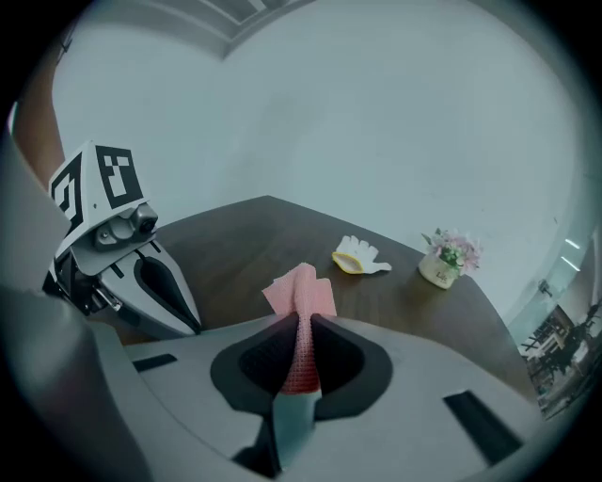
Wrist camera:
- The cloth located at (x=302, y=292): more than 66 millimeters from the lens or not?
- Yes.
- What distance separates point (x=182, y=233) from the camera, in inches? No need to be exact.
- 11 inches.
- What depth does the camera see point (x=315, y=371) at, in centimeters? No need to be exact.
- 8 centimeters.
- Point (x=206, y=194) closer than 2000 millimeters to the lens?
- Yes.
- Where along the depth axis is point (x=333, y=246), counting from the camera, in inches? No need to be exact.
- 16 inches.
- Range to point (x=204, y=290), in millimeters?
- 187 millimeters.
